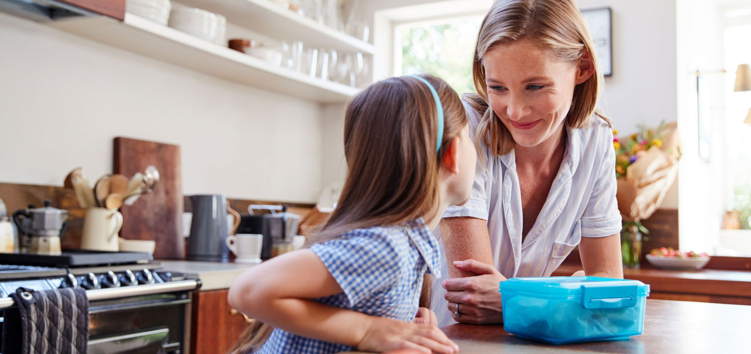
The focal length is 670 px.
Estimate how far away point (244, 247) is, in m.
2.73
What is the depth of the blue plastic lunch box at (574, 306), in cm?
85.6
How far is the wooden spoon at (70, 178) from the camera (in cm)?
237.9
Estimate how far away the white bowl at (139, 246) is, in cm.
248.6
